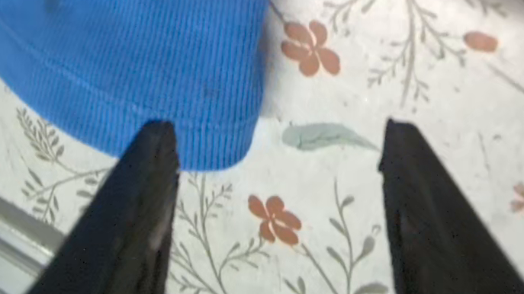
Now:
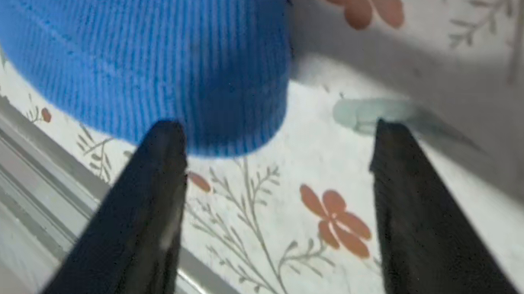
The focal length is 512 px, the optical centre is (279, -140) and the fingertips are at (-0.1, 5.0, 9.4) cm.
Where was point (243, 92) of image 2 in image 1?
[240, 123]
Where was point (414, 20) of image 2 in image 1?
[346, 69]
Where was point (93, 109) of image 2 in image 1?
[119, 141]
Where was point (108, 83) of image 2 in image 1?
[135, 120]
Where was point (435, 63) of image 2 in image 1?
[358, 97]
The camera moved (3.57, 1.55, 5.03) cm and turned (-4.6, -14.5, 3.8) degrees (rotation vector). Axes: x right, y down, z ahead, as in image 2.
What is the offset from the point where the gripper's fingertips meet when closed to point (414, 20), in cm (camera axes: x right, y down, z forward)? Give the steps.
In image 1: (346, 69)
Lens distortion: small
Corrected for the turn = (346, 69) rotated by (4.6, 14.5, -3.8) degrees = (495, 26)
Parallax in x = 495 - 414 = 81 px
Pixels from centre = 495 - 279 = 216 px
Depth = (focal length * move right - pixels from centre * move ahead) / parallax = (512 * 3.57 - 216 * 5.03) / 81 = (1827.84 - 1086.48) / 81 = 741.36 / 81 = 9.2 cm
Right of the camera ~ 2.4 cm
Down from the camera ~ 2.7 cm
From the fingertips = (right, down, depth) - fingertips = (2.4, 2.7, 9.2) - (-0.1, 5.0, 9.4) = (2.5, -2.3, -0.2) cm
Would closing now pinch that exact spot? no
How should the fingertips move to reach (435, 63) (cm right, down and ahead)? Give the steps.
In image 1: (358, 97)
Lens distortion: small
Corrected for the turn = (358, 97) rotated by (4.6, 14.5, -3.8) degrees = (509, 54)
Parallax in x = 509 - 435 = 74 px
Pixels from centre = 509 - 279 = 230 px
Depth = (focal length * move right - pixels from centre * move ahead) / parallax = (512 * 3.57 - 230 * 5.03) / 74 = (1827.84 - 1156.9) / 74 = 670.94 / 74 = 9.1 cm
Right of the camera ~ 2.8 cm
Down from the camera ~ 3.4 cm
From the fingertips = (right, down, depth) - fingertips = (2.8, 3.4, 9.1) - (-0.1, 5.0, 9.4) = (2.9, -1.6, -0.3) cm
Would closing now pinch that exact spot? maybe
